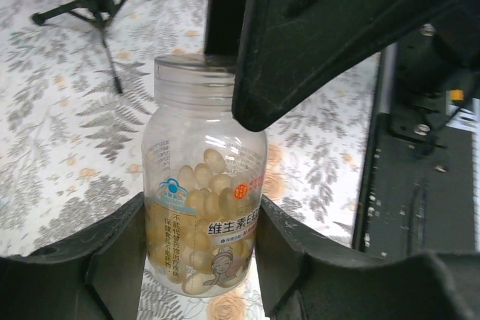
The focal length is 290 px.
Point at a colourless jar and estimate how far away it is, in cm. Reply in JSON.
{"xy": [205, 156], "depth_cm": 9.5}
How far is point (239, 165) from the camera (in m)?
0.099
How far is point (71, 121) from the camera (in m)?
0.378
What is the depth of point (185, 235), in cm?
10.7
